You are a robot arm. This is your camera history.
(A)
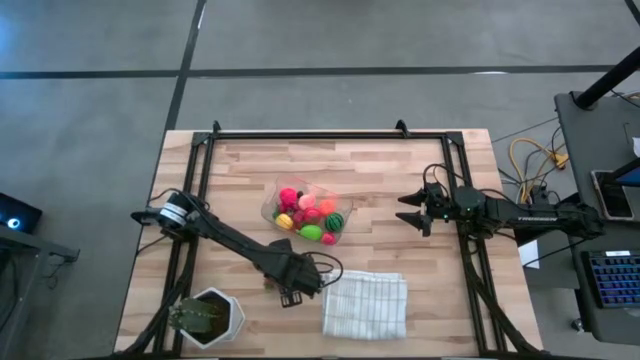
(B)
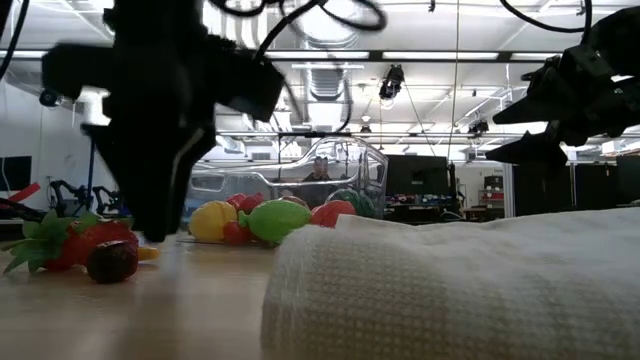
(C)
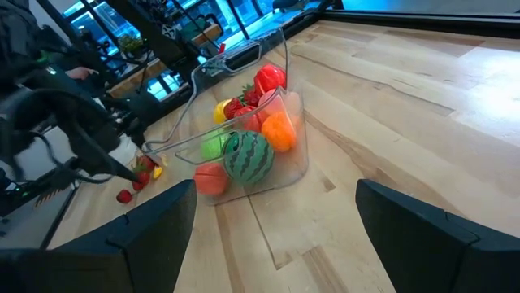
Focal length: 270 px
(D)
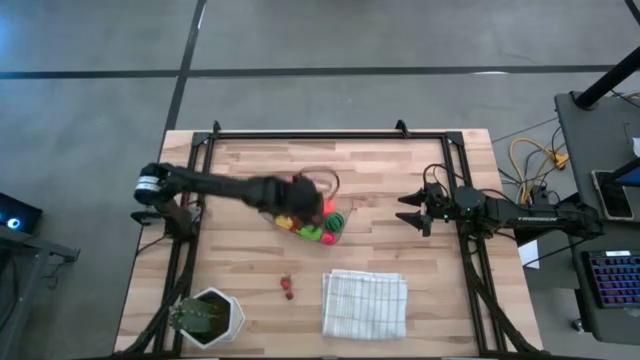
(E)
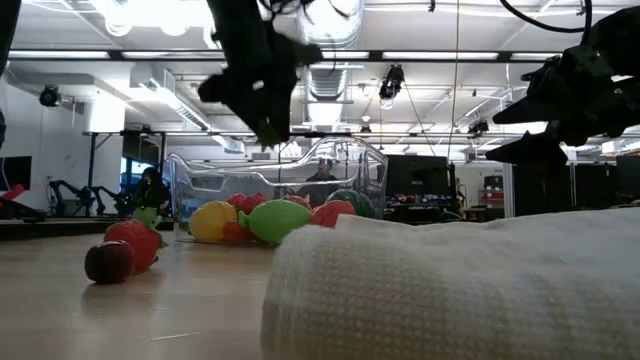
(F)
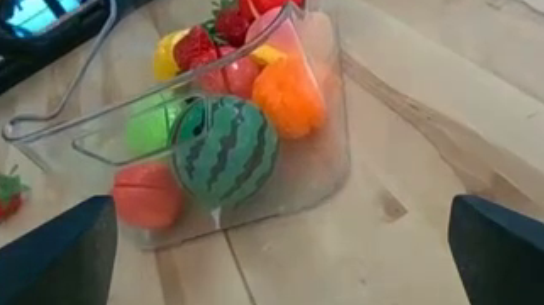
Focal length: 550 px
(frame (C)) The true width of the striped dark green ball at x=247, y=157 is 0.058 metres.
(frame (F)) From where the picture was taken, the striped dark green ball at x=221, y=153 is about 0.287 metres away.
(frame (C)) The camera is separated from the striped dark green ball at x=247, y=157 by 0.287 metres.
